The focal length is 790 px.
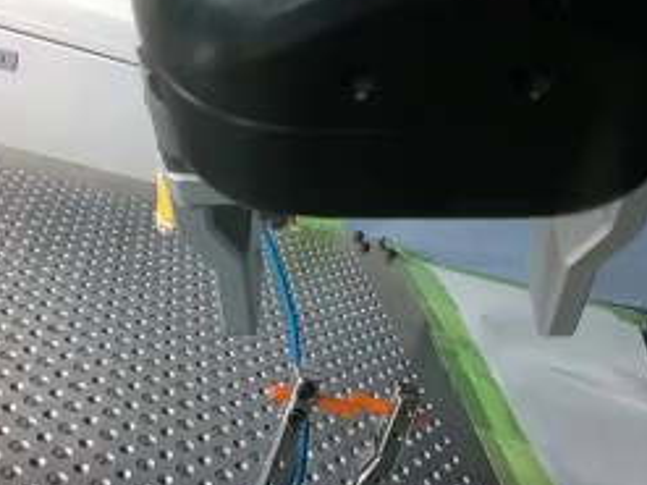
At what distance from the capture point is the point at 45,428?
1.317ft

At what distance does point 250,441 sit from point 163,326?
0.427 ft

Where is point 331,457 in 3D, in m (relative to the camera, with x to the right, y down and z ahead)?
(0.005, 0.124, 0.452)

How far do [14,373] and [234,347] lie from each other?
0.490ft

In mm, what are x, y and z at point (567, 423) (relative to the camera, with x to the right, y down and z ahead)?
(188, 140, 607)

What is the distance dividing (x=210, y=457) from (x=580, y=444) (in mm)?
296

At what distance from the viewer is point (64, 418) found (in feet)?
1.36

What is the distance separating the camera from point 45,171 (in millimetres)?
751

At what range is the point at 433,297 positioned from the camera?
2.478 ft

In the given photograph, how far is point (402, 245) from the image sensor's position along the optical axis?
0.88m

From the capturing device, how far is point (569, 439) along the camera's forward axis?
0.58 m

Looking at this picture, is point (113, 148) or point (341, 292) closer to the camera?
point (341, 292)

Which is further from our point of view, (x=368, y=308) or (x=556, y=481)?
(x=368, y=308)

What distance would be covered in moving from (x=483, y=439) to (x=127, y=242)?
322 millimetres

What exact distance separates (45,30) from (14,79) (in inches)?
3.40

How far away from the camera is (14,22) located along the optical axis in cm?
118.6

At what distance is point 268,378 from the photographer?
1.691ft

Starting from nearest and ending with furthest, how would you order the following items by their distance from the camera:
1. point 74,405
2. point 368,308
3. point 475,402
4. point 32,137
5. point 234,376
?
point 74,405
point 234,376
point 475,402
point 368,308
point 32,137

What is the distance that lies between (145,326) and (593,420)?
36.2 centimetres

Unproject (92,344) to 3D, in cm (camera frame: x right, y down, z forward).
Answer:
(-14.2, 6.3, 49.0)

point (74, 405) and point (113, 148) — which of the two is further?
point (113, 148)

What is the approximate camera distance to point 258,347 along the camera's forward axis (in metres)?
0.55

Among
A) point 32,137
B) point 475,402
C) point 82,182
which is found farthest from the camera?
point 32,137
